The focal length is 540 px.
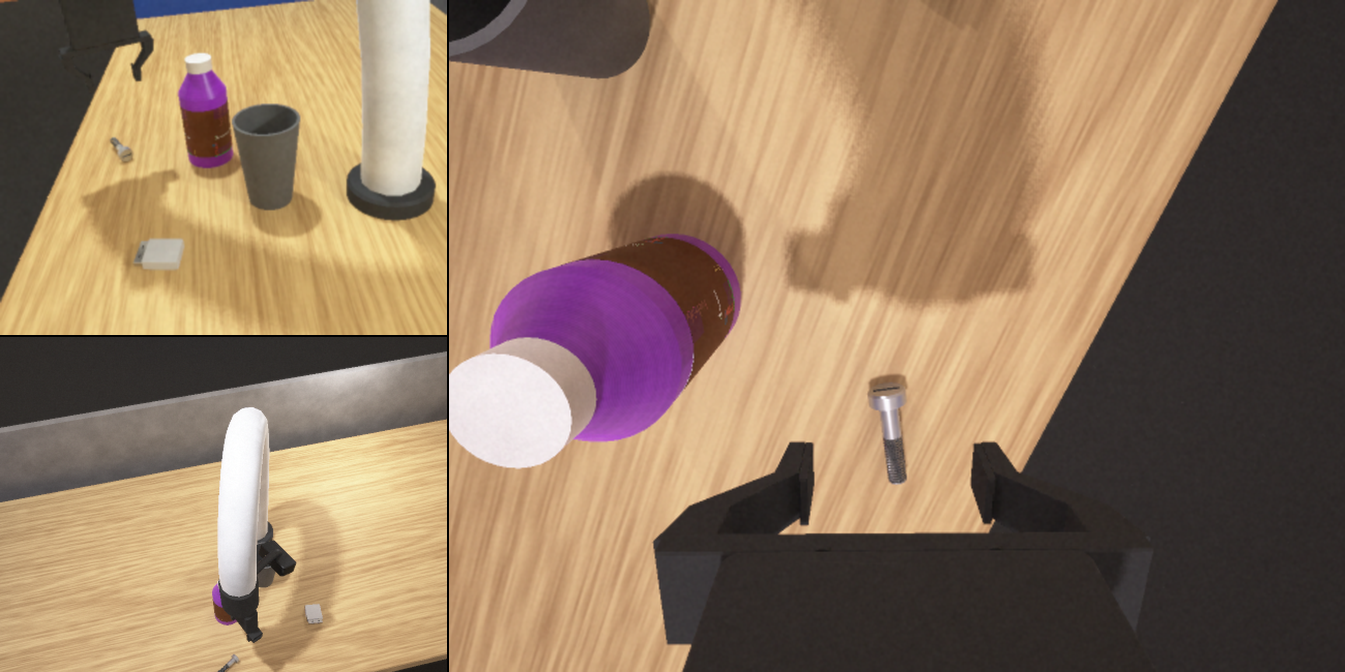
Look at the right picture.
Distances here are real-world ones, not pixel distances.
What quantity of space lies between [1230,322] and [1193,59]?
105.9 centimetres

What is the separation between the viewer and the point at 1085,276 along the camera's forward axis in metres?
0.26

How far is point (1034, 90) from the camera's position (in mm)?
237

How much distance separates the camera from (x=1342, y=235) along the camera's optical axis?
43.10 inches

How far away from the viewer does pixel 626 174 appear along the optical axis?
0.23 m

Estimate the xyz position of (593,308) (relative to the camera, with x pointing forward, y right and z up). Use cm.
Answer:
(14.9, -8.5, 0.8)

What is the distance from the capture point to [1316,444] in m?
1.23

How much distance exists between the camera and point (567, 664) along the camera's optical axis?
309 millimetres

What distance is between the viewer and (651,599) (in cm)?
30.0

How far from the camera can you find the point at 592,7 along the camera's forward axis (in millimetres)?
163

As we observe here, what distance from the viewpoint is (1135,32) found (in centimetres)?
23.4

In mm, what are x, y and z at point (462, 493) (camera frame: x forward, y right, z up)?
(273, -226, -82)

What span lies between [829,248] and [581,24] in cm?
12.2

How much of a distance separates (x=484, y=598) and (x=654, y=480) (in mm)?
124

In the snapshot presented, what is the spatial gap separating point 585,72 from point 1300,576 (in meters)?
1.73

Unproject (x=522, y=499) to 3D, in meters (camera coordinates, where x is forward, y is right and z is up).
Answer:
(0.276, -0.196, -0.085)
